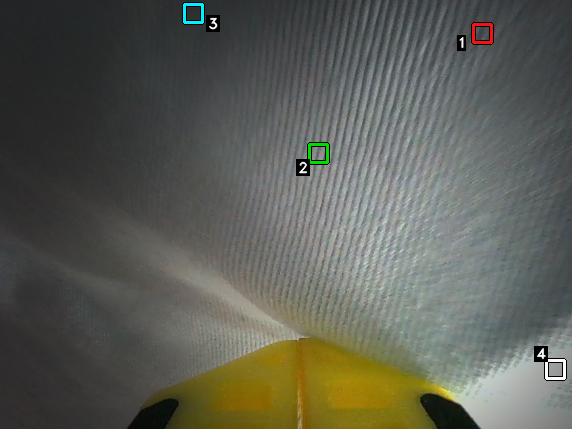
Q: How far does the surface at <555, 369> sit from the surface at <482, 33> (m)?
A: Approx. 0.068 metres.
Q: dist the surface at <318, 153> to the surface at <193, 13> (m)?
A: Approx. 0.038 metres.
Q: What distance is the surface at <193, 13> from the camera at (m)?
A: Approx. 0.076 metres.
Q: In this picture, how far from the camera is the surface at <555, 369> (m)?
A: Approx. 0.076 metres.
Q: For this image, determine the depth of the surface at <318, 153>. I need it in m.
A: Approx. 0.078 metres.
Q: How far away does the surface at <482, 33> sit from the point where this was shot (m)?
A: Approx. 0.059 metres.
